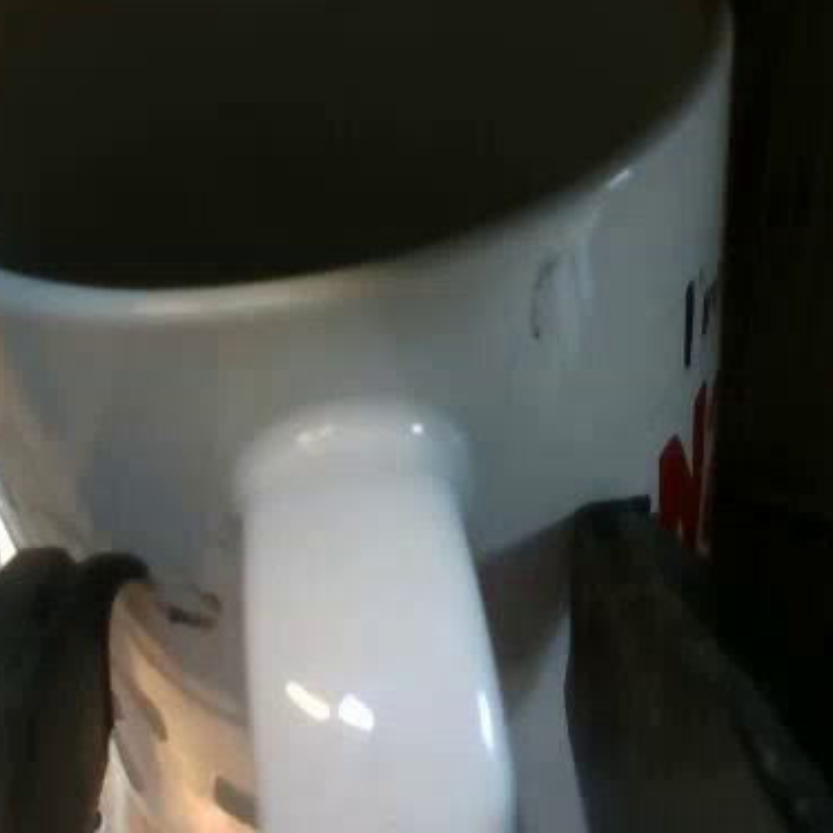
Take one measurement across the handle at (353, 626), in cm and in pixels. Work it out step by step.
True span ≈ 1.5 cm
Edge pixels: (246, 636), (484, 614)
Apparent span = √((484 - 246)² + (636 - 614)²) = 239 px
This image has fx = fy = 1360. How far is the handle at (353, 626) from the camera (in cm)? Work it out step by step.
Depth = focal length × true span / apparent span = 1360 × 1.5 / 239 = 8.5 cm
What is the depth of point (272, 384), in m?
0.091
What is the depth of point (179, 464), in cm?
9.9
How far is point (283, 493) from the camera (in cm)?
9.2
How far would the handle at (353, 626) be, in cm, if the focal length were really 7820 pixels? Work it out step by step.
Depth = focal length × true span / apparent span = 7820 × 1.5 / 239 = 49.1 cm
